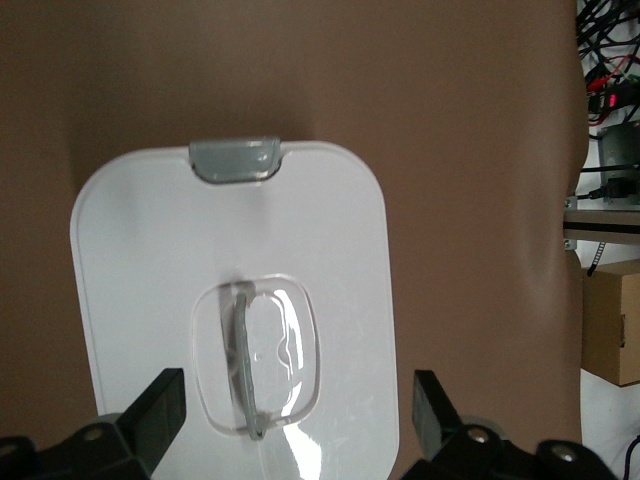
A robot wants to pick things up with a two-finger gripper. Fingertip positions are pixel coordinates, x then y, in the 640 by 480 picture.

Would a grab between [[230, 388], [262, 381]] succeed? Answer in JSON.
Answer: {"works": true}

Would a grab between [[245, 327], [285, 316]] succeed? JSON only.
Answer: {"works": false, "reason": "finger_hits_object"}

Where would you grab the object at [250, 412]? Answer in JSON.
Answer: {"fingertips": [[225, 380], [265, 371]]}

